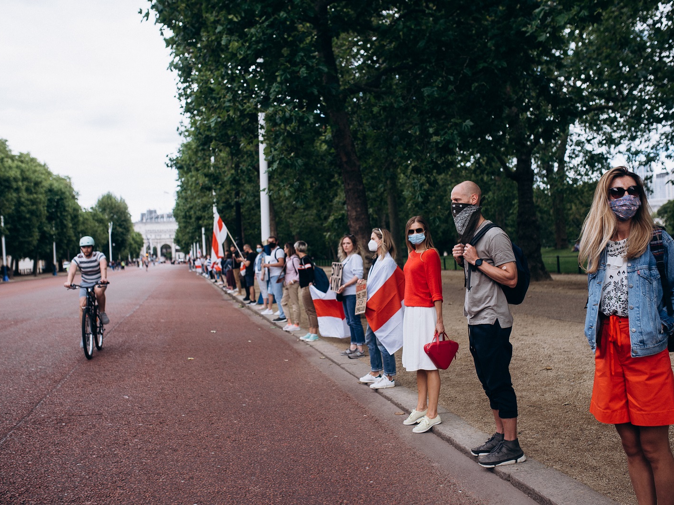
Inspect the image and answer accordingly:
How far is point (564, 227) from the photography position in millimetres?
41885

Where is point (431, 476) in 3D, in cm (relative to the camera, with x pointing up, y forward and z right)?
(-150, 410, 63)

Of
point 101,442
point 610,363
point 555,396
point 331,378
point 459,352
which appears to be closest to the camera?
point 610,363

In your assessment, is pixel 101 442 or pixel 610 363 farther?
pixel 101 442

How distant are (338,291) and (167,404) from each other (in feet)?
10.4

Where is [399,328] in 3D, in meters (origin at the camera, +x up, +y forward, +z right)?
(-0.80, 6.45, 0.66)

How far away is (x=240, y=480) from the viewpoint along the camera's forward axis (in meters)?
4.07

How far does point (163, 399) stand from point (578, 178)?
68.1 feet

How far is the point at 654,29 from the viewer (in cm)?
1703

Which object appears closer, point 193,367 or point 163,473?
point 163,473

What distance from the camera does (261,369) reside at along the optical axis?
321 inches

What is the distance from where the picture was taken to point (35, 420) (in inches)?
220

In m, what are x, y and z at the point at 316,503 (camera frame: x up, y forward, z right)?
(-1.51, 3.66, -0.12)

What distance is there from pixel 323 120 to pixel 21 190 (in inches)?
1928

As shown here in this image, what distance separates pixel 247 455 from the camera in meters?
4.58

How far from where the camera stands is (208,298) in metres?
23.3

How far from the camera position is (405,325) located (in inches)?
210

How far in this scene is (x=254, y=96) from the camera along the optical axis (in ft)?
40.8

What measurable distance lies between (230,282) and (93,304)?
18.0 meters

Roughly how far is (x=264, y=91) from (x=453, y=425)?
27.4ft

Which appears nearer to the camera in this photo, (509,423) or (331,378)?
(509,423)

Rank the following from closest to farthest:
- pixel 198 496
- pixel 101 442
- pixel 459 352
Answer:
pixel 198 496, pixel 101 442, pixel 459 352

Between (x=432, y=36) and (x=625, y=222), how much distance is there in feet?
33.2
